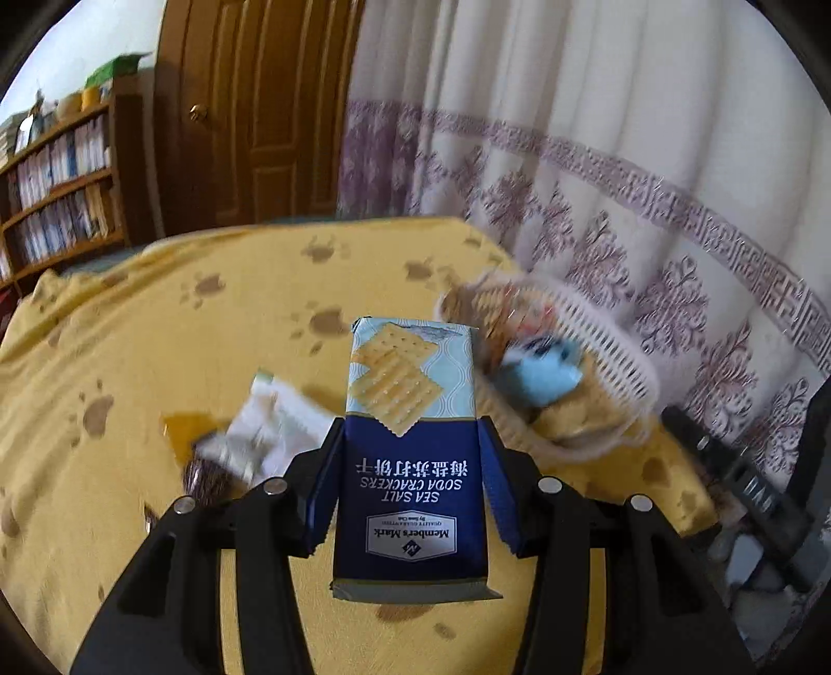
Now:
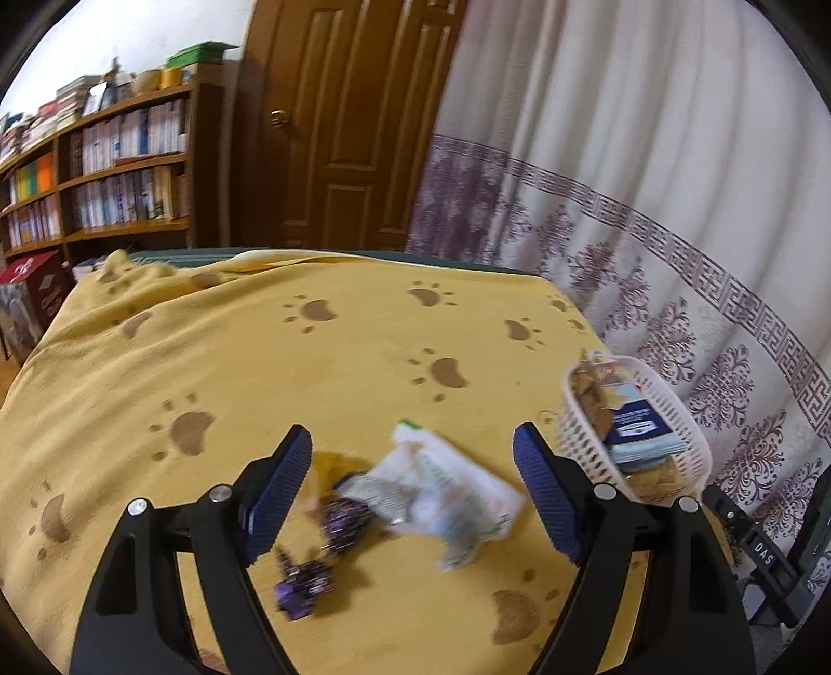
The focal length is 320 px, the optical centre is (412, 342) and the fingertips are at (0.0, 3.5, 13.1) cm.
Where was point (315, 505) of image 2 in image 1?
[177, 464]
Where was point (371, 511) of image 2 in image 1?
[220, 466]
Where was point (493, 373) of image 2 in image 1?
[381, 316]
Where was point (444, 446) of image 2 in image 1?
[297, 395]
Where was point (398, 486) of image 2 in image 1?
[252, 441]
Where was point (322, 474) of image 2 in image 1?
[183, 435]
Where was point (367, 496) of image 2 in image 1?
[219, 453]
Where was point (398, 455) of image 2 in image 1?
[250, 409]
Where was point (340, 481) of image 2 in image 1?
[201, 440]
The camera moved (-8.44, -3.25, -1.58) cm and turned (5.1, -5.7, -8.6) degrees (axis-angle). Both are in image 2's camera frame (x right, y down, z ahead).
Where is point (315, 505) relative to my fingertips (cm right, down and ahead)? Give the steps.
In image 1: (177, 464)
Lens distortion: too large to triangulate
Estimated depth ≈ 17.9 cm
Right of the camera ≈ -6.3 cm
Down from the camera ≈ 10.4 cm
From the fingertips = (right, down, depth) − fingertips = (-6.3, 10.4, 17.9) − (0.0, 3.5, 13.1) = (-6.3, 6.9, 4.8) cm
Between the fingers? no
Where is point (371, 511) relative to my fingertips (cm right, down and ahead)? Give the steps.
In image 1: (220, 466)
Lens distortion: too large to triangulate
Estimated depth ≈ 18.0 cm
Right of the camera ≈ -2.6 cm
Down from the camera ≈ 10.6 cm
From the fingertips = (right, down, depth) − fingertips = (-2.6, 10.6, 18.0) − (0.0, 3.5, 13.1) = (-2.6, 7.1, 4.9) cm
Between the fingers? no
